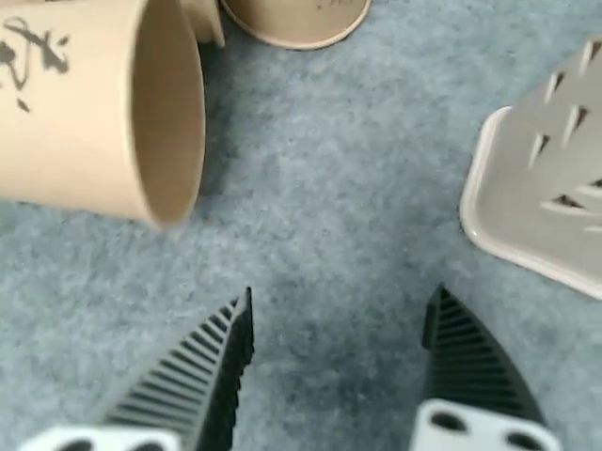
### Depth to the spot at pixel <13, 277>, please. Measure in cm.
19.8cm

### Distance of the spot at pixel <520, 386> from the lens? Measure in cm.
8.3cm

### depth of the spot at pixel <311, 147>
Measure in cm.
20.7cm

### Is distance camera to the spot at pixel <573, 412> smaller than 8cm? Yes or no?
no

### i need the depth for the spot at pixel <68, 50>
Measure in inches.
4.8in

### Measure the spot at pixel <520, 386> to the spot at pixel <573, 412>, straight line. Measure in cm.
12.4cm

